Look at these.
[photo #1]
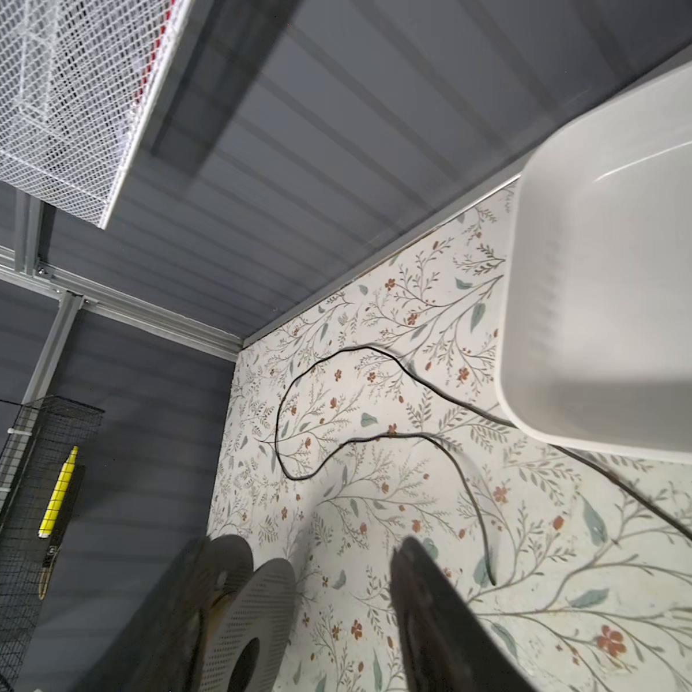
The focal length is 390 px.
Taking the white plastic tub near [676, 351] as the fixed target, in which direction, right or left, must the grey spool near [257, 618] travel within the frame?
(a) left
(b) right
(b)
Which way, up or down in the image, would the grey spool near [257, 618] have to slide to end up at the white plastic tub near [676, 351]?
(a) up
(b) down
(a)
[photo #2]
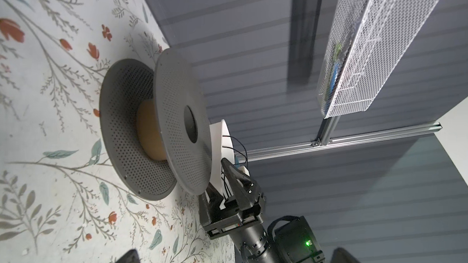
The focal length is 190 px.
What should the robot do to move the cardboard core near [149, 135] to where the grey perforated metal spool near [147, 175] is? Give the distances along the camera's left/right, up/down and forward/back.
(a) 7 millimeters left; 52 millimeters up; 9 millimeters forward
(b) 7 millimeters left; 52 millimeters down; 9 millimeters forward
(b)
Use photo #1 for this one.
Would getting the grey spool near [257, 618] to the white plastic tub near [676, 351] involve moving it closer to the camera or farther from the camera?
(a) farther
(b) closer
(b)
